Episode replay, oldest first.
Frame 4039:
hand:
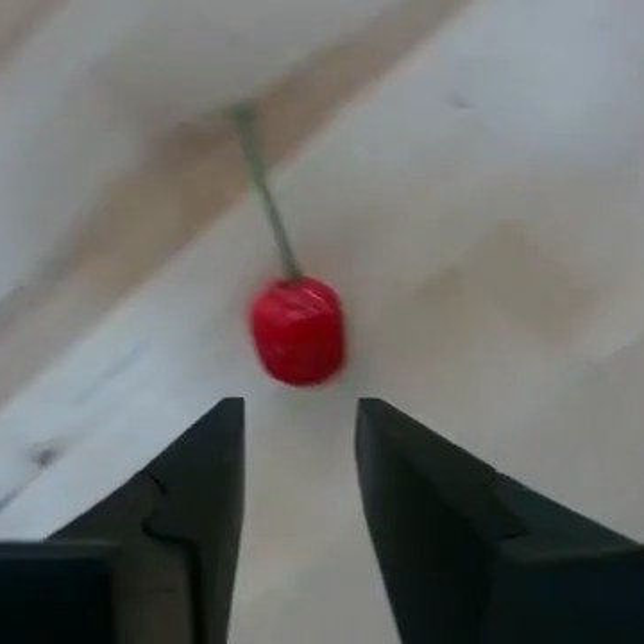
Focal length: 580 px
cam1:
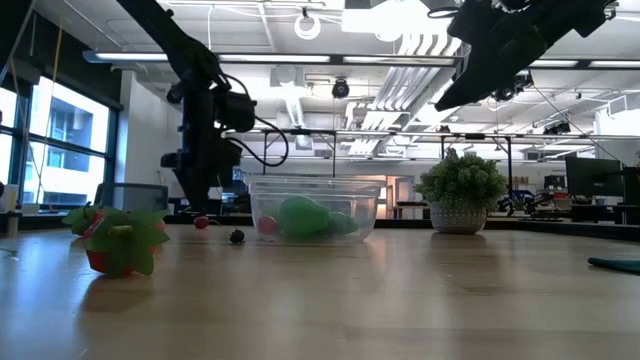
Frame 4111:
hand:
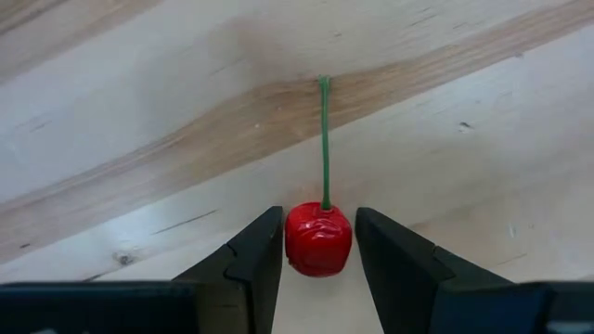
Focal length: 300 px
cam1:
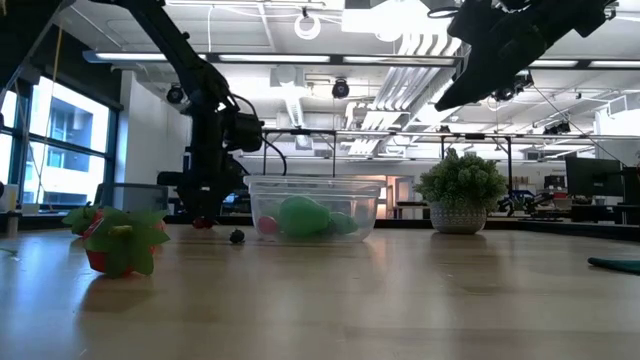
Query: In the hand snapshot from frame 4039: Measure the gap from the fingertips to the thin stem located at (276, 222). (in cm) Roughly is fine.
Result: approx. 5 centimeters
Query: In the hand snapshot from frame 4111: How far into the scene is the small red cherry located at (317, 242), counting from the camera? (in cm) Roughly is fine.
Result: approx. 10 centimeters
